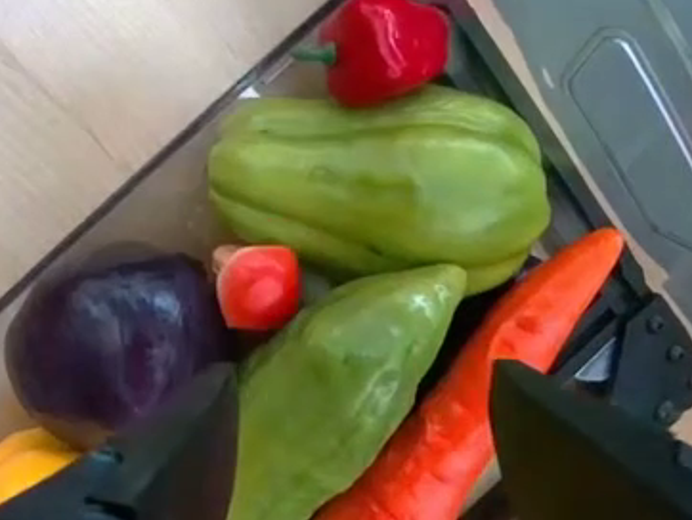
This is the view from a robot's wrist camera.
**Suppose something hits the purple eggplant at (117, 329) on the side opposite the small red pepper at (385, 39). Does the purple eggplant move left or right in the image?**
right

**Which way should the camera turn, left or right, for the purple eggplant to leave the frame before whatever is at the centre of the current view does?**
right

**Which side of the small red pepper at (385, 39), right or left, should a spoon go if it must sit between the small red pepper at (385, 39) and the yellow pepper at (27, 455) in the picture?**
left

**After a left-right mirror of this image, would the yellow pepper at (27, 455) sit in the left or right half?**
right

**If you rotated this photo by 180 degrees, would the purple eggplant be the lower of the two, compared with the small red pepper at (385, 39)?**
no

